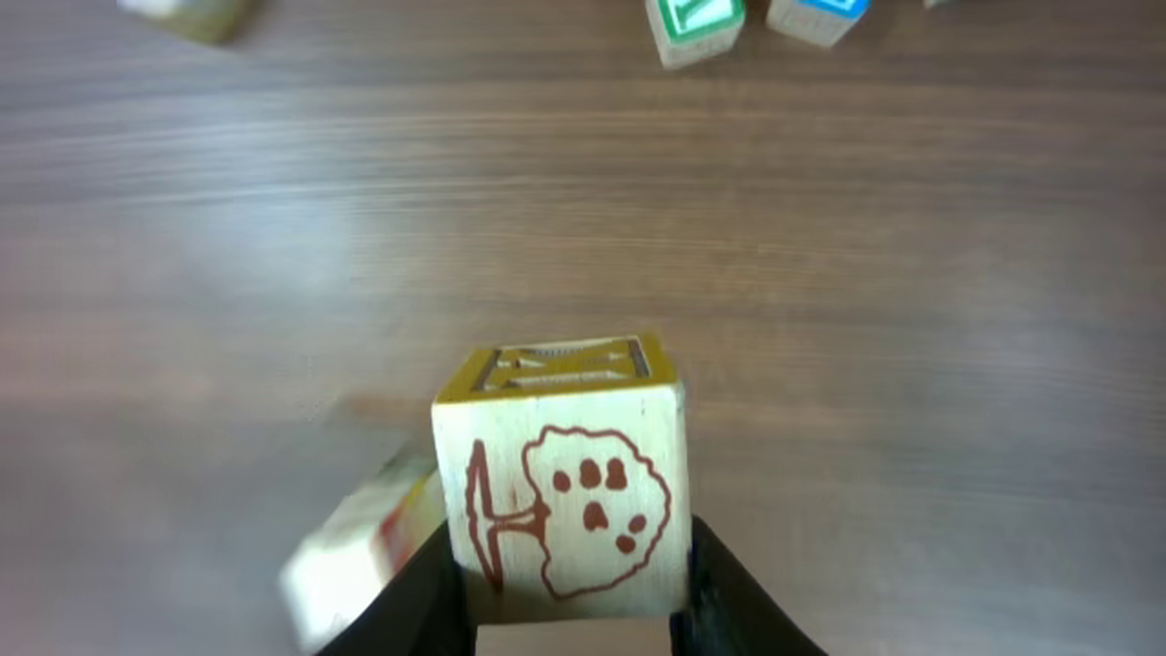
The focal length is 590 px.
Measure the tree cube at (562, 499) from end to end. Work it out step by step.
True span ≈ 4.0 cm
Edges: (553, 342), (570, 617)
Apparent span = √((570 - 553)² + (617 - 342)²) = 276 px
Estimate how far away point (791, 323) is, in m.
0.267
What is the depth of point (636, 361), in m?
0.085
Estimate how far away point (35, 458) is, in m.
0.311
